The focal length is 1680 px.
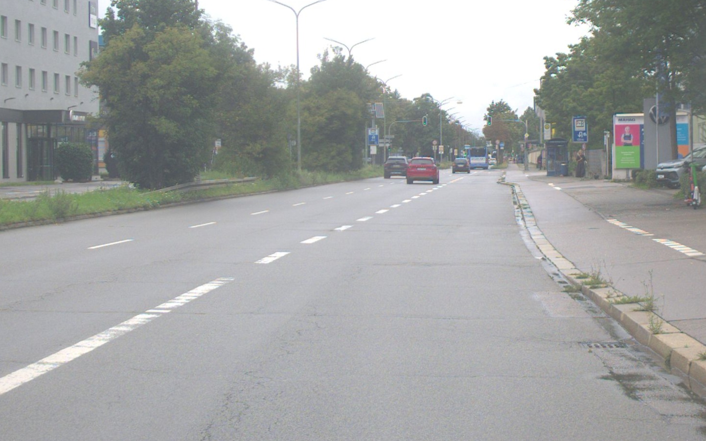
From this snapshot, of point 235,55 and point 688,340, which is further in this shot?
point 235,55

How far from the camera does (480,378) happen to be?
42.0 ft

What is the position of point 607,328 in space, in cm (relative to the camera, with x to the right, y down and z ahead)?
(258, 108, 1693)

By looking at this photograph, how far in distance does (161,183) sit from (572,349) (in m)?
41.5

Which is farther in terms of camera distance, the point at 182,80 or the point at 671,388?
the point at 182,80

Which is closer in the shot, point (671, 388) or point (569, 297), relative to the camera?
point (671, 388)

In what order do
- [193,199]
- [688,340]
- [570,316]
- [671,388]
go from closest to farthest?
1. [671,388]
2. [688,340]
3. [570,316]
4. [193,199]

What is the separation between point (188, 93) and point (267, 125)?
22.0 meters

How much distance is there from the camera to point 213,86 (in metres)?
55.5

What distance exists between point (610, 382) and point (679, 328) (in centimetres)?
298

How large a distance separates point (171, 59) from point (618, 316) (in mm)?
37452

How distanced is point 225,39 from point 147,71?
2810mm

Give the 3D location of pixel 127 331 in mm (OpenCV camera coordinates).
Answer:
(-2207, 1080, 16466)

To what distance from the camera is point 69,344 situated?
50.0ft

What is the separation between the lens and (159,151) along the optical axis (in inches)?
2143

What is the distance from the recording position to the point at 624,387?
41.3 ft

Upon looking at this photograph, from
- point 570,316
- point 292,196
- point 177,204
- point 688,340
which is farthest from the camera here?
point 292,196

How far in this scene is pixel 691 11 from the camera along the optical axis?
4160 cm

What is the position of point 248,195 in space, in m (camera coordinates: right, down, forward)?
(-4.05, -0.96, 64.91)

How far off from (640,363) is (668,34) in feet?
104

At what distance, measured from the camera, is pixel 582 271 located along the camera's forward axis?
25.6 meters

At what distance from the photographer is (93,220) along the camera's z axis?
40.5 m

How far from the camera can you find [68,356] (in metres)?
14.3
